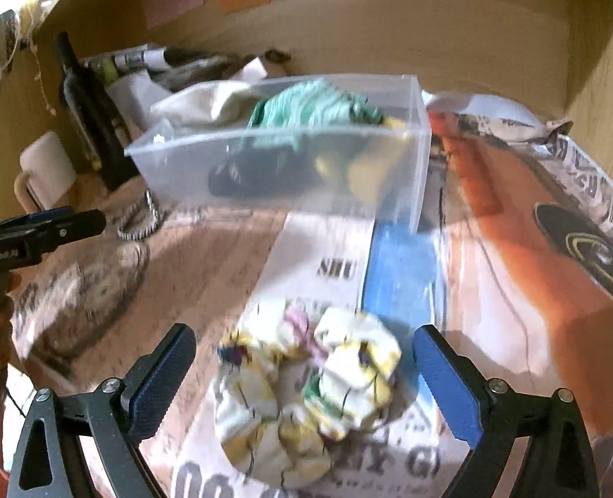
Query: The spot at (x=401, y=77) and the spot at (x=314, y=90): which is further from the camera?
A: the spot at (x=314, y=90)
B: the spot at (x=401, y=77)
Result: B
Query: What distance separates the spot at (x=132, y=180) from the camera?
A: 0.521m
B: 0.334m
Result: B
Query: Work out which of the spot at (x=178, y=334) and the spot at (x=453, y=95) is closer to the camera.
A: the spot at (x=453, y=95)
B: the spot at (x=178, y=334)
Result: B
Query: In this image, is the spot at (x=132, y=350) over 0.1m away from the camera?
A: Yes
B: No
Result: A
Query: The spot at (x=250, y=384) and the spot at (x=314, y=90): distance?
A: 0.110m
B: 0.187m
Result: B
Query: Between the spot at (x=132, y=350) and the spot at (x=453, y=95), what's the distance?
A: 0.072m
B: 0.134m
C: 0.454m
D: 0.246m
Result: C
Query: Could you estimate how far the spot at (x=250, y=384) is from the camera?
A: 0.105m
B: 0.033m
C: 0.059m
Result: A
